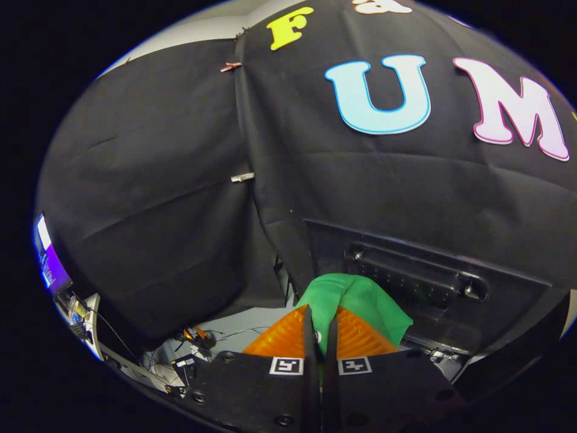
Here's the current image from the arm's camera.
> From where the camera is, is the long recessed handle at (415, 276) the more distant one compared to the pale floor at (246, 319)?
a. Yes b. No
b.
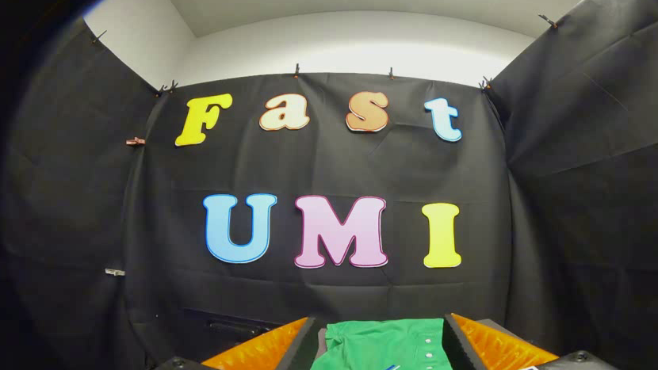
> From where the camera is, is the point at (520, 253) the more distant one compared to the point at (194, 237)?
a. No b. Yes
a.
